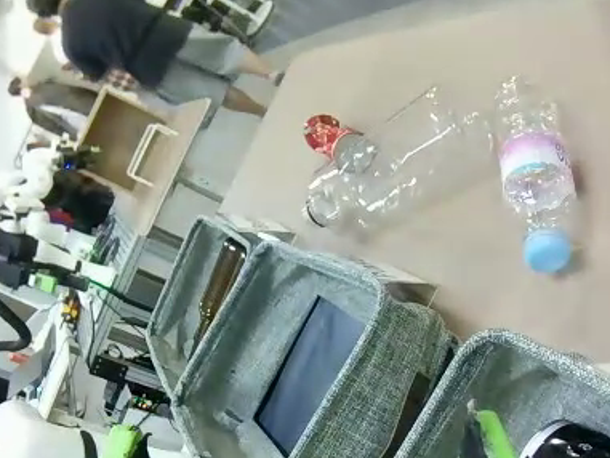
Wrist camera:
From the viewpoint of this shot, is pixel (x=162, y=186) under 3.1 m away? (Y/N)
Y
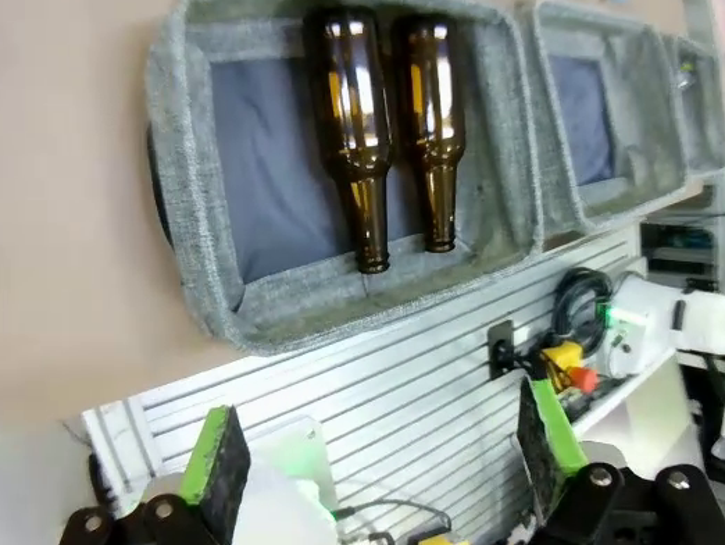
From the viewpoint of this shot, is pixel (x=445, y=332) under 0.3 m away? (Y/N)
N
